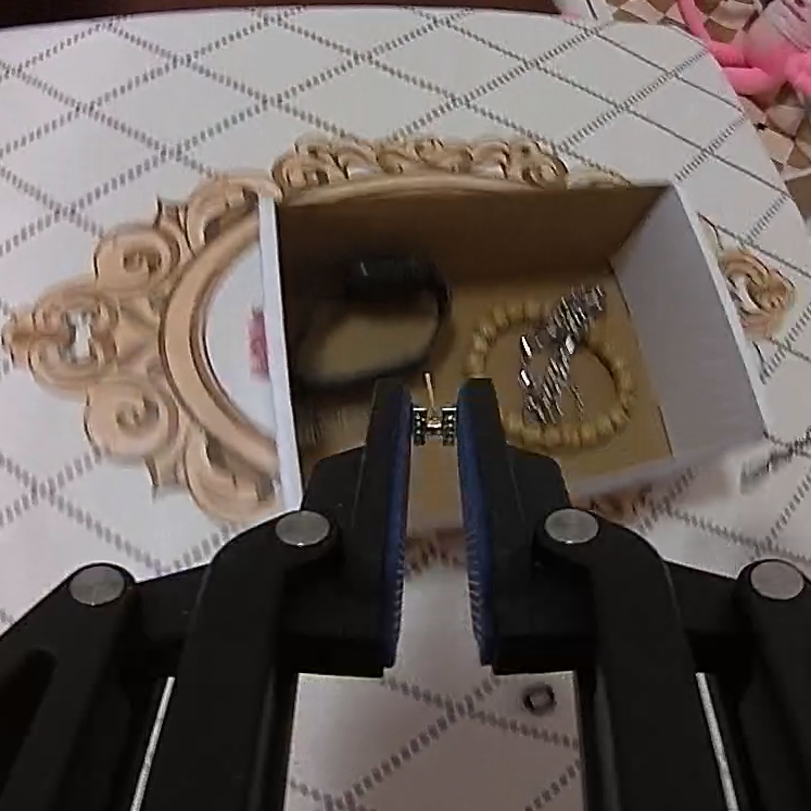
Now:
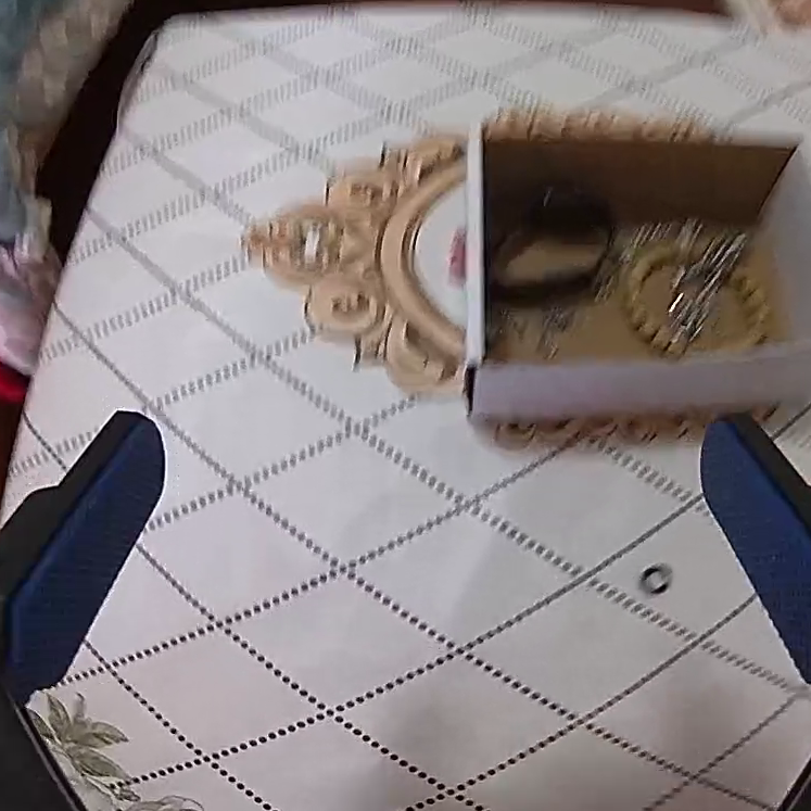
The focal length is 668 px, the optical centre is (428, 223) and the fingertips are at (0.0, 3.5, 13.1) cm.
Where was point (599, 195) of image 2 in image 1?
[425, 258]
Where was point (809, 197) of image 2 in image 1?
[692, 252]
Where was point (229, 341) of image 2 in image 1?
[5, 472]
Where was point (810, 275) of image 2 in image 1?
[686, 339]
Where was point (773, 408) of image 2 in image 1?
[645, 490]
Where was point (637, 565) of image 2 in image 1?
[514, 690]
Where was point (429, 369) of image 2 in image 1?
[240, 492]
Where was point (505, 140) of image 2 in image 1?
[304, 201]
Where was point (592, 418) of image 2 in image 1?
[442, 533]
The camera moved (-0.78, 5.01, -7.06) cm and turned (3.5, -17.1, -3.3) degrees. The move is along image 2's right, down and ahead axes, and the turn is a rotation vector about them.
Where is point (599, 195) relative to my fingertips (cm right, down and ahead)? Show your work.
Match in image 1: (425, 258)
Lens distortion: small
With the camera's turn undone = (425, 258) rotated by (-3.5, 17.1, 3.3) degrees = (627, 308)
Disparity in y = 308 − 195 = 113 px
Pixels from centre = 308 − 223 = 85 px
Depth = (focal length × move down − pixels from centre × move ahead) ÷ disparity = (668 × 5.01 − 85 × (-7.06)) ÷ 113 = (3346.68 − (-600.1)) ÷ 113 = 3946.78 ÷ 113 = 34.9 cm
Right of the camera ≈ 9.2 cm
Down from the camera ≈ -1.5 cm
Offset = (right, down, depth) − fingertips = (9.2, -1.5, 34.9) − (0.0, 3.5, 13.1) = (9.2, -5.0, 21.8) cm
If I closed now, would that point be between the fingertips? no
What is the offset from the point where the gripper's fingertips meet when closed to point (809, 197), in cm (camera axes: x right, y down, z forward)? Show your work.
Match in image 1: (692, 252)
Lens distortion: too large to triangulate
Depth by eye ≈ 30.2 cm
Right of the camera ≈ 19.5 cm
Down from the camera ≈ -1.4 cm
Offset = (right, down, depth) − fingertips = (19.5, -1.4, 30.2) − (0.0, 3.5, 13.1) = (19.5, -4.9, 17.1) cm
If I closed now, would that point be between the fingertips? no
